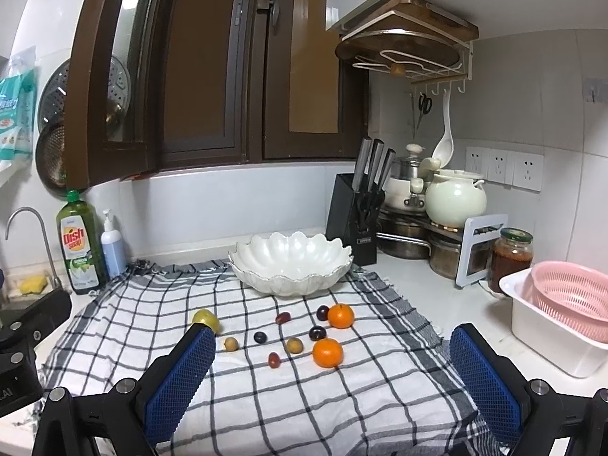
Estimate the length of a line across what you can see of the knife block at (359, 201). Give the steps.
Actual size ~ 13.7 cm
Opposite edges: (331, 196), (382, 205)
Size in pixels = sqrt((382 - 331)**2 + (205 - 196)**2) = 52 px
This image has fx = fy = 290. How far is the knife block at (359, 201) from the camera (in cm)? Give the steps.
Depth = focal length * actual size / size in pixels = 290 * 13.7 / 52 = 76.4 cm
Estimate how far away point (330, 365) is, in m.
0.38
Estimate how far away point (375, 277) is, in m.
0.68
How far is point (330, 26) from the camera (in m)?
0.66
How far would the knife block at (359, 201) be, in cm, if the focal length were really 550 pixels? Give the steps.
Depth = focal length * actual size / size in pixels = 550 * 13.7 / 52 = 144.9 cm
